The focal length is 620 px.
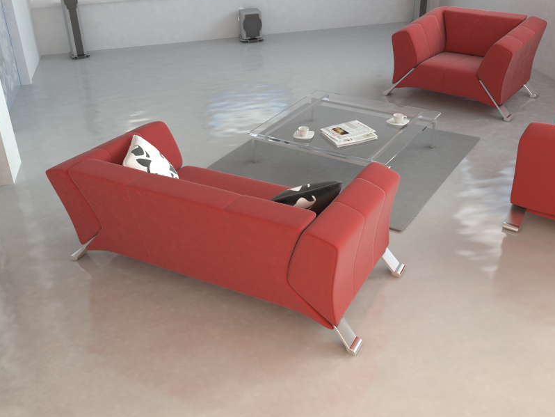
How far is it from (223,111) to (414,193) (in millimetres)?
2306

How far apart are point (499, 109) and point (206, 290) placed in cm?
340

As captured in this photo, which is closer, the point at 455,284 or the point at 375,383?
the point at 375,383

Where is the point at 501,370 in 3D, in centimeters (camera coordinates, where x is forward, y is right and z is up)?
(301, 107, -77)

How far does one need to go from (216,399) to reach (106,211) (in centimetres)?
121

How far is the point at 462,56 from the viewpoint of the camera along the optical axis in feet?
19.8

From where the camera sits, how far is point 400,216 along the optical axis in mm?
4215

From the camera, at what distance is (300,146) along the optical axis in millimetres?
4595

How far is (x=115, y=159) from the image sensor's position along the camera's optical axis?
12.0ft

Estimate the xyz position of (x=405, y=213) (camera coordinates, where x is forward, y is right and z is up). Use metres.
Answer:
(4.25, 0.88, -0.03)

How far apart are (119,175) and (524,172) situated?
2.49 meters

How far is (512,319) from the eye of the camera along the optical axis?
10.9 feet

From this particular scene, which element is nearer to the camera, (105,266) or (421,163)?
(105,266)

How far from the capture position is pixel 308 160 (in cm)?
499

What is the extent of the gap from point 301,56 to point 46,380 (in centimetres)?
542

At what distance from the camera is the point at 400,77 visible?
6033mm

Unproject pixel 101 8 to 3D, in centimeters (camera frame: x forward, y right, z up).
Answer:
(778, -225, 256)

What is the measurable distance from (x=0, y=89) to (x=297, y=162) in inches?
94.7

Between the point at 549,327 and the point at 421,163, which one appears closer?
the point at 549,327

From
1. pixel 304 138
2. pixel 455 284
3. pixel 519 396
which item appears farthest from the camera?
pixel 304 138

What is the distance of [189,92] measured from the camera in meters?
6.49

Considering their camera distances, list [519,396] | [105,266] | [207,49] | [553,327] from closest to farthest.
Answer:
[519,396], [553,327], [105,266], [207,49]

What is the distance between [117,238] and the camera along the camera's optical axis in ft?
11.6
